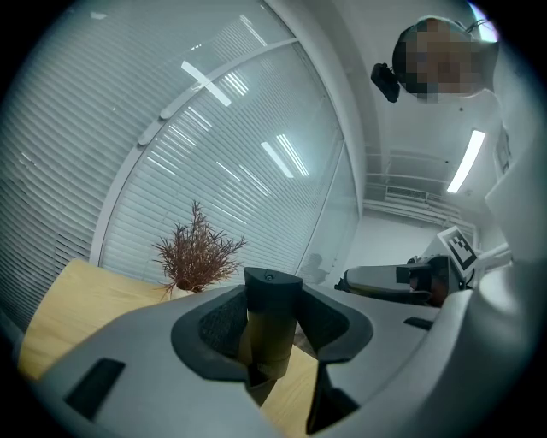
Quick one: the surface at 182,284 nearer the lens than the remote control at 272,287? no
